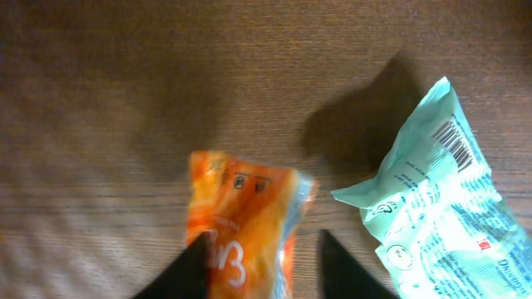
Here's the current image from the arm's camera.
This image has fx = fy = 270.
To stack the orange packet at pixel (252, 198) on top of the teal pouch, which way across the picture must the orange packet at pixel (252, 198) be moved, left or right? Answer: right
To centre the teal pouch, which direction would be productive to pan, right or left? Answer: right
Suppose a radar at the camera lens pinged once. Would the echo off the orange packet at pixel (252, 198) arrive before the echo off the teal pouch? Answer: yes
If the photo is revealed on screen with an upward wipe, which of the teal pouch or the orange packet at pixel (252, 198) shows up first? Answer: the teal pouch
